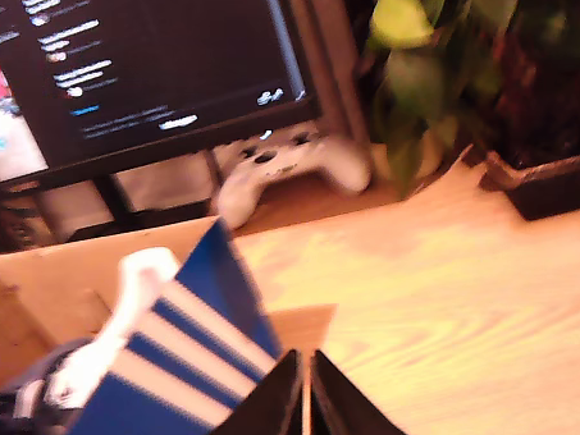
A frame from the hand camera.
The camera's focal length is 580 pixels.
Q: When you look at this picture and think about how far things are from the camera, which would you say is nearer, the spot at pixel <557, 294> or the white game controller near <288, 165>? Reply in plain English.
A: The spot at pixel <557, 294> is in front.
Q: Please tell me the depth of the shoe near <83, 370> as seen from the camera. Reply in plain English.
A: 0.260 m, roughly.
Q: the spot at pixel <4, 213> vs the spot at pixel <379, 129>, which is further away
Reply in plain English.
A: That's the spot at pixel <4, 213>.
